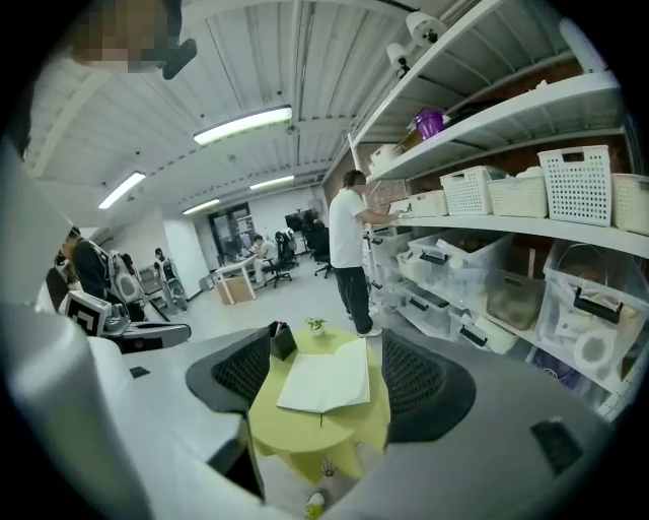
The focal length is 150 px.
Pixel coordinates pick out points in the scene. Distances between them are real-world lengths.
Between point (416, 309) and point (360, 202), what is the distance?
3.230 ft

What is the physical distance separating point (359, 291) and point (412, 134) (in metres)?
1.17

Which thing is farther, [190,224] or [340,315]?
[190,224]

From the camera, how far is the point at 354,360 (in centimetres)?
40.5

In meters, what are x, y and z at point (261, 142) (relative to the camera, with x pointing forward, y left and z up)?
(2.321, 1.169, 2.078)

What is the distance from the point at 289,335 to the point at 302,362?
11.2 centimetres

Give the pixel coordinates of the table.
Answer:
(303, 432)

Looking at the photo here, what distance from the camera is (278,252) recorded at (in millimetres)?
3304

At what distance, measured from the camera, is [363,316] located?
4.135 ft

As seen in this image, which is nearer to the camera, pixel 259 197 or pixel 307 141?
pixel 307 141

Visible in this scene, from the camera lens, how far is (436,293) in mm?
755

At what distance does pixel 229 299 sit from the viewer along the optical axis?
2.65 metres

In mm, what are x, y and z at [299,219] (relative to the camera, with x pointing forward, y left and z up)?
(4996, 834, 1189)

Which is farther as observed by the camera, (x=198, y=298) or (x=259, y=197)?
(x=259, y=197)

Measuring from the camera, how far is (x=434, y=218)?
741mm

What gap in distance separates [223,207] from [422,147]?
5.54 meters

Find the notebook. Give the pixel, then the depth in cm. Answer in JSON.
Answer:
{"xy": [334, 374], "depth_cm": 40.8}

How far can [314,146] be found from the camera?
3.06 meters

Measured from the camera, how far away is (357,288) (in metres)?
1.19
